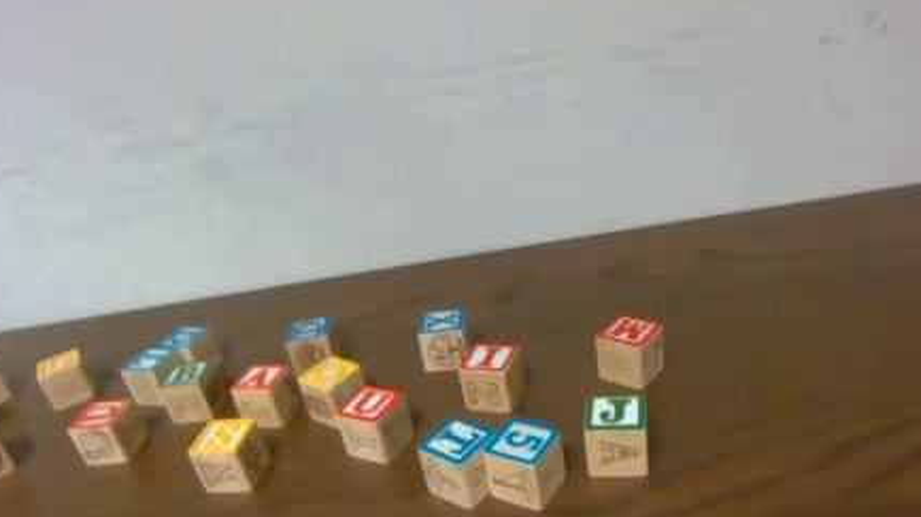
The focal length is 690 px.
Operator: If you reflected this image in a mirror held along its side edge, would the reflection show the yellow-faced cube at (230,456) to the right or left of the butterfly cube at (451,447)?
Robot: Right.
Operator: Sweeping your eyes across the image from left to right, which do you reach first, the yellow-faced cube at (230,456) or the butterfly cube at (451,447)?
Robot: The yellow-faced cube.
